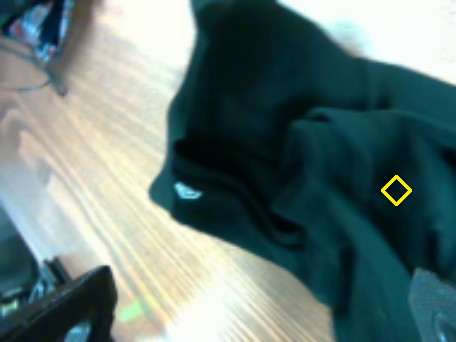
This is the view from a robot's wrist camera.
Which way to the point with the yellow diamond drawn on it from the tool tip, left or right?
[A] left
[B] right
B
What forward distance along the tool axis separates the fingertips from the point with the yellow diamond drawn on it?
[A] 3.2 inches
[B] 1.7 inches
A
